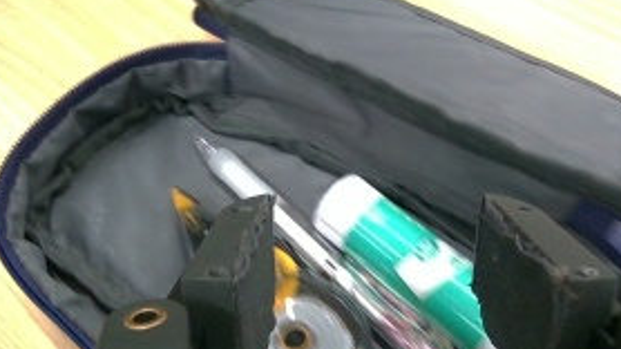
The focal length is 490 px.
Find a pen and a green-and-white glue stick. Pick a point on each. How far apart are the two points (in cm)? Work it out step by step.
Pen: at (394, 327), depth ≈ 16.6 cm
Green-and-white glue stick: at (421, 267), depth ≈ 15.8 cm
Gap across the image ≈ 2.3 cm
Depth gap = 16.6 − 15.8 = 0.8 cm
Straight-line distance = √(gap across the image² + depth gap²) = √(2.3² + 0.8²) = 2.4 cm
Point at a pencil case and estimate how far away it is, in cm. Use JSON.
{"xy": [345, 86], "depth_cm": 18.2}
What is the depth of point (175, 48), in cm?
20.5
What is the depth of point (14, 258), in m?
0.154
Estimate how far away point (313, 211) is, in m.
0.197
